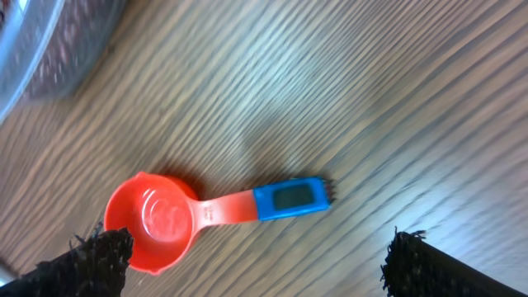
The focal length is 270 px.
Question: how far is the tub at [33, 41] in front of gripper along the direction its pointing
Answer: 6 centimetres

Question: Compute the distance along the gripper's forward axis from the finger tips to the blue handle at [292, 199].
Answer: 7 centimetres

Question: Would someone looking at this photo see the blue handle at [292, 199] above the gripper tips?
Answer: Yes

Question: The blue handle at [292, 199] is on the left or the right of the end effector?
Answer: Right

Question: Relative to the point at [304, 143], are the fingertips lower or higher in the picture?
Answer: Lower

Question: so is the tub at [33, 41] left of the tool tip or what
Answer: Yes

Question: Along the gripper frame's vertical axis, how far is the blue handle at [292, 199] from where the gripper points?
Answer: Down 3 centimetres

